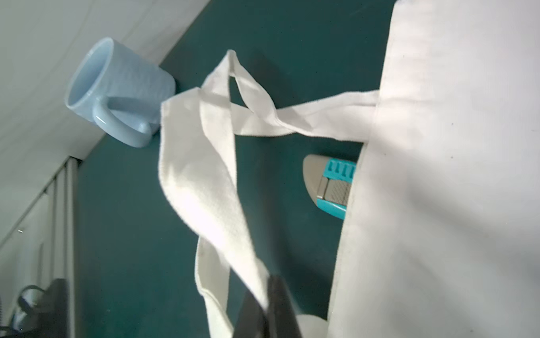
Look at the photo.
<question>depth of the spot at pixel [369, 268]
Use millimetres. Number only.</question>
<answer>155</answer>
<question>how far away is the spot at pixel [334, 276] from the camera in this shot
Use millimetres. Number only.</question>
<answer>165</answer>
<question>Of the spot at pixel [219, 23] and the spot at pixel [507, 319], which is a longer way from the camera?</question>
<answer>spot at pixel [219, 23]</answer>
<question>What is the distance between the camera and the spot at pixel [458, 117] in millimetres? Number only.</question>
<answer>148</answer>
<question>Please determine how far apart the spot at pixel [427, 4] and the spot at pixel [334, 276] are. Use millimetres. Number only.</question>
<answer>182</answer>
